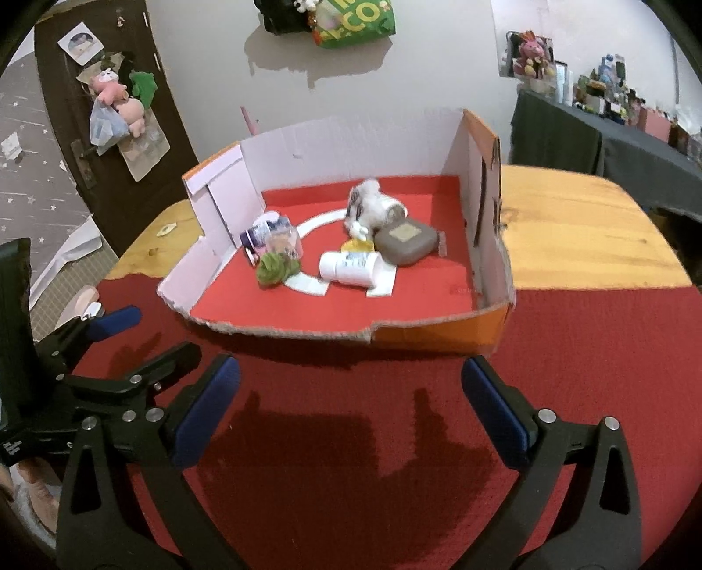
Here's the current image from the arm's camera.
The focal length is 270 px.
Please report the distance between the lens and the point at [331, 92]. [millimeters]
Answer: It's about 1058 millimeters away.
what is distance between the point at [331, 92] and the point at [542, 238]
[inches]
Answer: Looks like 48.0 inches.
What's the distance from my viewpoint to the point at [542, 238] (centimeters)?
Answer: 22.7 centimeters from the camera.
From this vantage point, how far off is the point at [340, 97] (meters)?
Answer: 1.069 meters or so.
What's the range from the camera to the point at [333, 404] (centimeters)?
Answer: Depth: 15.9 centimeters.
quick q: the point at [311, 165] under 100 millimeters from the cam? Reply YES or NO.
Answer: NO.
